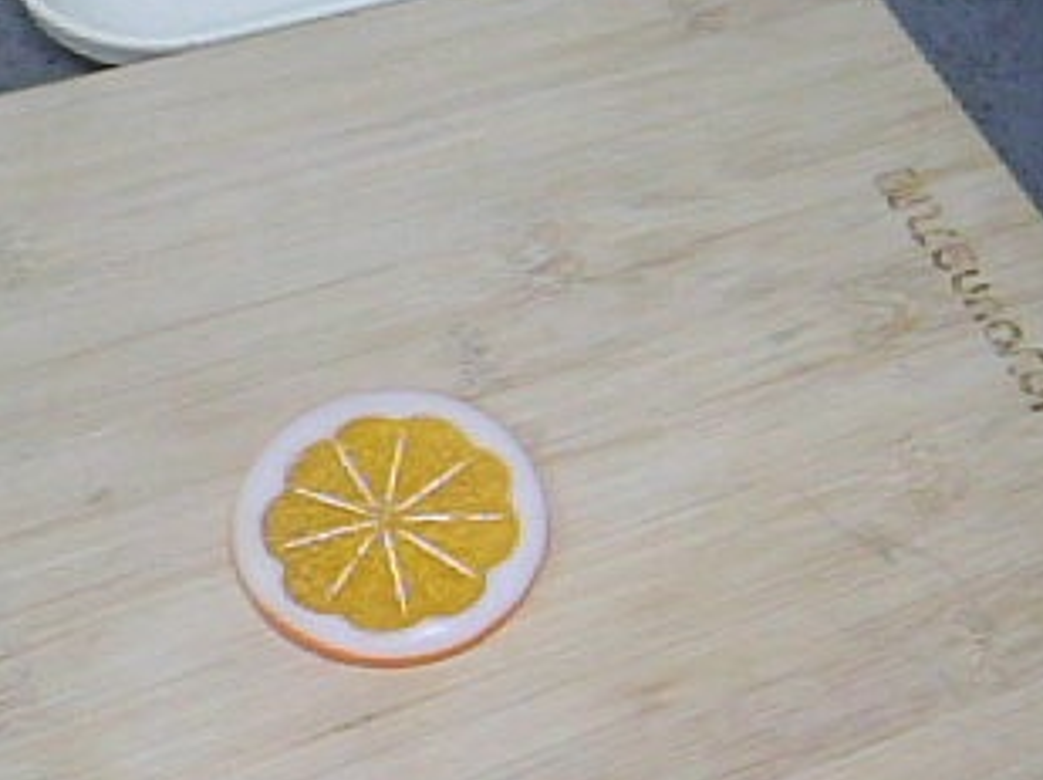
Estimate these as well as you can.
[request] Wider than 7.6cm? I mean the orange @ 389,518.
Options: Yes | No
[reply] No
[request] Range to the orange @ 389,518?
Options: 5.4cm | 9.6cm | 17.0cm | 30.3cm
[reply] 30.3cm
